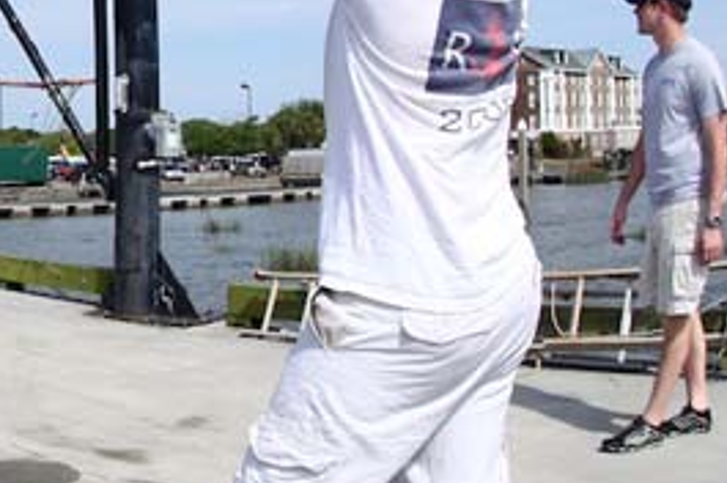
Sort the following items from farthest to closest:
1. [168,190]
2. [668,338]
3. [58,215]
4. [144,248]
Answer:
[168,190] > [58,215] > [144,248] > [668,338]

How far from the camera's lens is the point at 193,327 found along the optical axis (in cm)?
909

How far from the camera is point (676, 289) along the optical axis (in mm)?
5435

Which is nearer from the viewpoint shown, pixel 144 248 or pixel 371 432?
pixel 371 432

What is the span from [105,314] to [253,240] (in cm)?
2847

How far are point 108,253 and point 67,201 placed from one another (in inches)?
1133

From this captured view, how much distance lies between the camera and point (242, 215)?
175ft

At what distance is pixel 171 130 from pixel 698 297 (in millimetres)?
4756

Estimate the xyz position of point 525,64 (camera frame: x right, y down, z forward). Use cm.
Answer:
(37, -42, 302)

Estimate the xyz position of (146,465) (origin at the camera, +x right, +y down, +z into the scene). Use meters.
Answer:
(-0.87, 0.90, 5.01)

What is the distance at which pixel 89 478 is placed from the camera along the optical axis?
15.5 feet

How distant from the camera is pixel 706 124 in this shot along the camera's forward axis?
5.42 meters

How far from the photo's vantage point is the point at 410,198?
2394 mm

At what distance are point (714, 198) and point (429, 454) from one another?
3.19 meters

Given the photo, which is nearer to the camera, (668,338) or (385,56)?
(385,56)

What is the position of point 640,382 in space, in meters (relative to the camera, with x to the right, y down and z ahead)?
(1.42, 0.73, 6.85)

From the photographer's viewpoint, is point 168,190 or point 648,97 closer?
point 648,97

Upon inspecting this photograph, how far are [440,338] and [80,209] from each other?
53832 millimetres

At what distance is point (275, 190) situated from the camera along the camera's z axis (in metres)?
73.1

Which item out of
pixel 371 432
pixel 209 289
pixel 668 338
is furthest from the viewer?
pixel 209 289

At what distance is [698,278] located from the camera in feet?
17.9

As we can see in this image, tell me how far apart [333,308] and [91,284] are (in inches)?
335

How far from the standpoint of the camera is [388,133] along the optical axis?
2.40 metres
